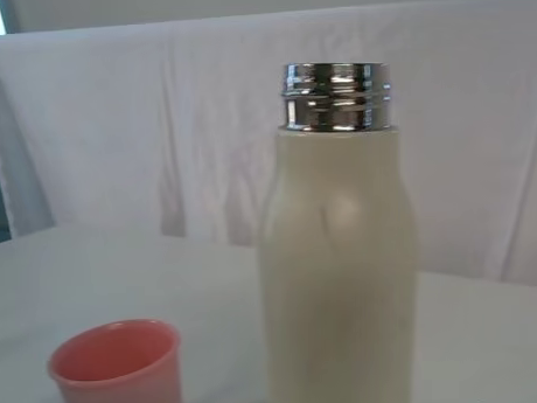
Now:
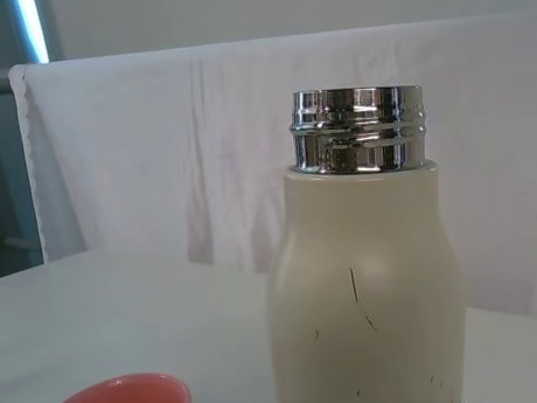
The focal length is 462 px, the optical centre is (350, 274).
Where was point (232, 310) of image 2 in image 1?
[208, 278]
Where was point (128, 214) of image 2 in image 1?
[99, 189]
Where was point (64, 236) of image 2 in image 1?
[32, 212]
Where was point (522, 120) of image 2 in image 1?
[476, 99]
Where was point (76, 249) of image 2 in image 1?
[44, 225]
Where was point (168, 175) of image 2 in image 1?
[139, 151]
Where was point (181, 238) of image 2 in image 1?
[153, 213]
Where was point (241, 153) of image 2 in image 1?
[212, 129]
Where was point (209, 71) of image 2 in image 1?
[179, 47]
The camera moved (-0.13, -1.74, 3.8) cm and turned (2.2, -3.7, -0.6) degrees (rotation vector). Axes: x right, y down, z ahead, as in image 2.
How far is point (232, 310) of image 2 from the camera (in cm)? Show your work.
In image 1: (208, 278)
Lens distortion: small
Without the rotation = (208, 278) rotated by (-2.2, 3.7, 0.6) degrees = (240, 294)
Shift in y = 294 - 310 = -16 px
Pixels from centre = 294 - 274 = 20 px
Depth = (focal length · move down - pixels from centre · move ahead) / shift = (462 · (-1.74) - 20 · 3.8) / (-16) = (-803.88 - 76) / (-16) = -879.88 / (-16) = 55.0 cm
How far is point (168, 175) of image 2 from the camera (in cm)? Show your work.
In image 1: (139, 151)
Lens distortion: small
Without the rotation = (139, 151) rotated by (-2.2, 3.7, 0.6) degrees = (177, 171)
Shift in x = 177 - 168 = 9 px, too small to triangulate
Estimated depth ≈ 73.1 cm
